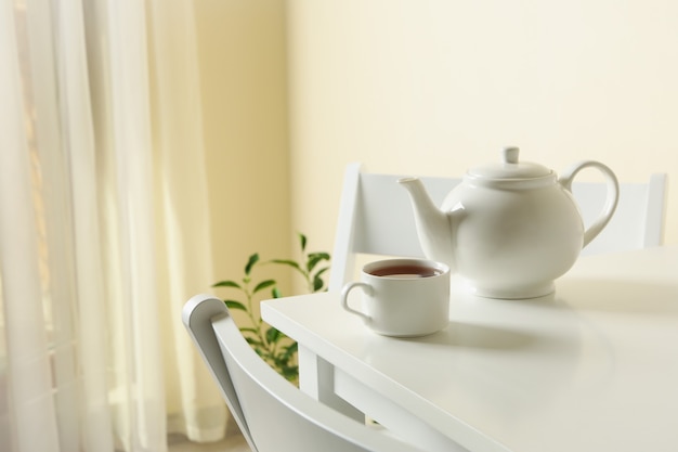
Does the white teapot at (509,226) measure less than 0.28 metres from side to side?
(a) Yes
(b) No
a
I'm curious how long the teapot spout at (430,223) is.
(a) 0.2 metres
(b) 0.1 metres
b
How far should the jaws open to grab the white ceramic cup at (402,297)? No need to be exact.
0.1 metres
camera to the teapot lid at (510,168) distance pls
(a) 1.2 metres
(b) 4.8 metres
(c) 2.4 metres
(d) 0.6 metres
a
